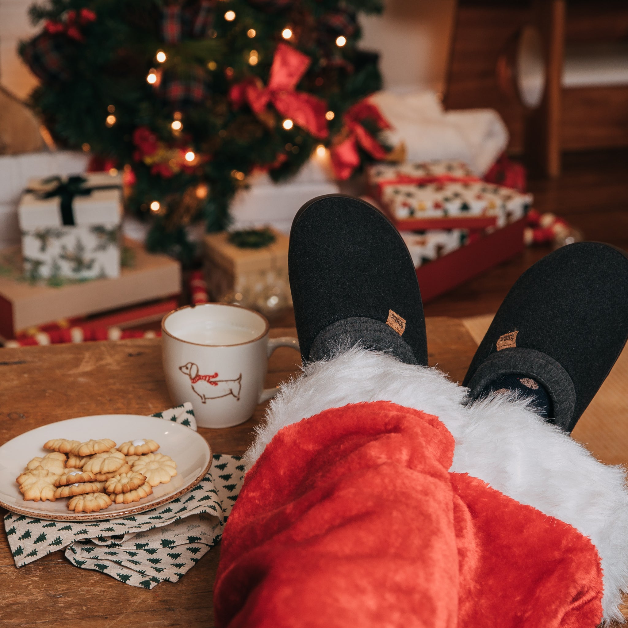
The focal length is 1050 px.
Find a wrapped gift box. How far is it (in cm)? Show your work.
Pixel: (444, 197)
Edges: (370, 186), (527, 209)
Apparent span = √((527 − 370)² + (209 − 186)²) = 159 px
Actual span ≈ 32.5 cm
Distance = focal length × actual span ÷ apparent span = 1050 × 32.5 ÷ 159 = 214.6 cm
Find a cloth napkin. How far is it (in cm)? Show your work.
Pixel: (142, 531)
Edges: (16, 565), (236, 497)
Apparent span = √((236 − 16)² + (565 − 497)²) = 230 px
Actual span ≈ 19.2 cm
Distance = focal length × actual span ÷ apparent span = 1050 × 19.2 ÷ 230 = 87.7 cm
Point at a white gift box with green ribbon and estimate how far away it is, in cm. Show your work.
Pixel: (71, 227)
Edges: (39, 278), (107, 173)
Apparent span = √((107 − 39)² + (278 − 173)²) = 125 px
Actual span ≈ 22.0 cm
Distance = focal length × actual span ÷ apparent span = 1050 × 22.0 ÷ 125 = 184.8 cm
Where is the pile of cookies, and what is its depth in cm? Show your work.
Pixel: (95, 472)
Edges: (16, 480), (176, 466)
Apparent span = √((176 − 16)² + (480 − 466)²) = 161 px
Actual span ≈ 13.8 cm
Distance = focal length × actual span ÷ apparent span = 1050 × 13.8 ÷ 161 = 90.0 cm
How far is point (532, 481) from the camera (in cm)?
83.2
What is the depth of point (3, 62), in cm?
246.9
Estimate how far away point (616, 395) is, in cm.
155.4
